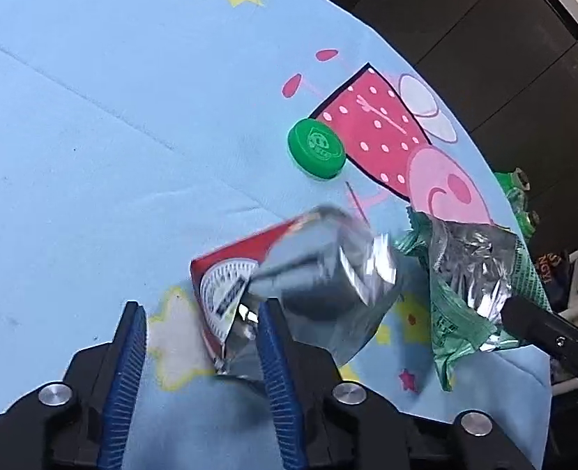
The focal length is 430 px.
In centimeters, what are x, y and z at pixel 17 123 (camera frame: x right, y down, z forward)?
(-11.7, -4.9, 15.6)

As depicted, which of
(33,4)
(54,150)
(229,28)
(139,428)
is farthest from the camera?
(229,28)

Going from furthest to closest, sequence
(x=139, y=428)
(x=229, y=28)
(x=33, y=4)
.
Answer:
1. (x=229, y=28)
2. (x=33, y=4)
3. (x=139, y=428)

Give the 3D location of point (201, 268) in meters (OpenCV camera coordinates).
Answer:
(-0.033, 0.013, 0.159)

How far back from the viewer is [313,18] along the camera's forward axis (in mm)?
334

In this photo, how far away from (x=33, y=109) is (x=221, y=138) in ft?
0.316

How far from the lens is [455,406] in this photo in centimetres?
23.1

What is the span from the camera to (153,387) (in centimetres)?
14.6

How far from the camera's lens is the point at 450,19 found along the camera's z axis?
1.242 metres

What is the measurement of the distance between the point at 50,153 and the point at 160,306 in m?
0.081

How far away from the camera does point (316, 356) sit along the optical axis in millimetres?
97

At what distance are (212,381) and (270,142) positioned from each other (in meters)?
0.134

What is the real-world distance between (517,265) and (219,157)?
0.551ft

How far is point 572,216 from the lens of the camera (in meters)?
1.209

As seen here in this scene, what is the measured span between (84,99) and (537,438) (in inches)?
15.12

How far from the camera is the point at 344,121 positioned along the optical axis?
28.3 centimetres

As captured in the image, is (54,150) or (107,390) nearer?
(107,390)

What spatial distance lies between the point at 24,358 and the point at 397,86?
0.344 metres

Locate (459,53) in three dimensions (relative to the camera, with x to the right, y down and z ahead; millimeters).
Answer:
(602, -589, 1276)

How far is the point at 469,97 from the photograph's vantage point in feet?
4.327

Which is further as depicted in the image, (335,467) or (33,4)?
(33,4)

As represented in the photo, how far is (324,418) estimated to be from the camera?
0.258 ft

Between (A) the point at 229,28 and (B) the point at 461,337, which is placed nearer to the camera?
(B) the point at 461,337
